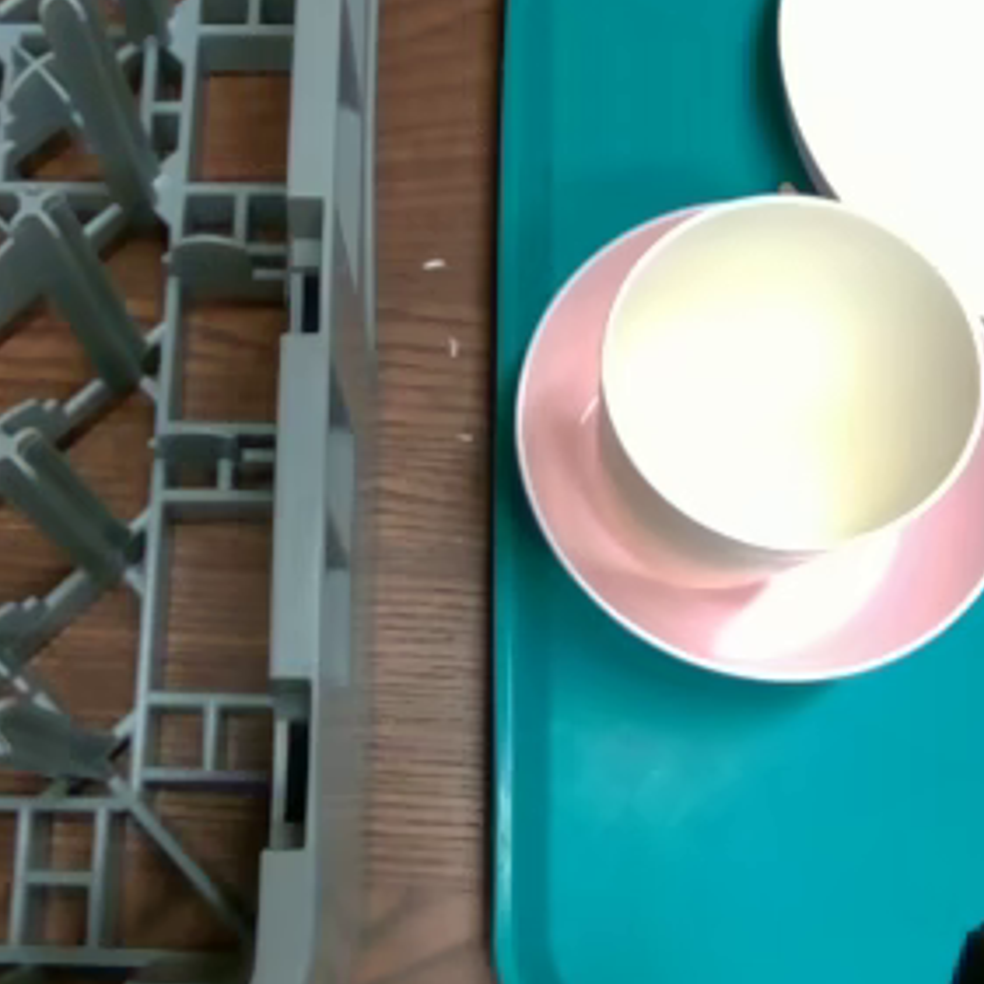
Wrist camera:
### check: width of the cup near (793,344) < 6.3 cm?
No.

